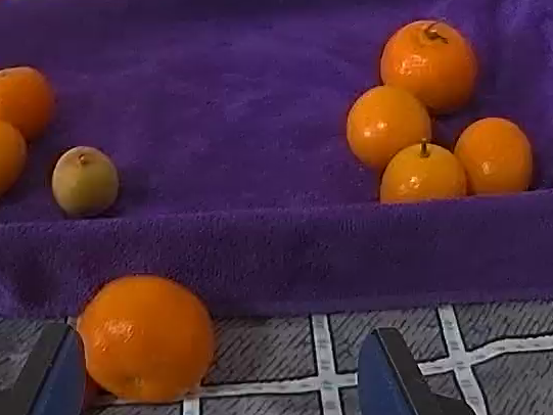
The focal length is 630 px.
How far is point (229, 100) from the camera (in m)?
0.296
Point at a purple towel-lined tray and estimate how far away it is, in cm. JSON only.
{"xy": [216, 81], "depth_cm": 31.2}
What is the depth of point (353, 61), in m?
0.309
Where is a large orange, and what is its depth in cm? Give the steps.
Location: (147, 334)
Opposite edges: (145, 275), (145, 401)
Apparent size = 401 - 275 = 126 px
True size ≈ 3.7 cm
Depth = focal length × true size / apparent size = 630 × 3.7 / 126 = 18.5 cm
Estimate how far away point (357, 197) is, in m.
0.236
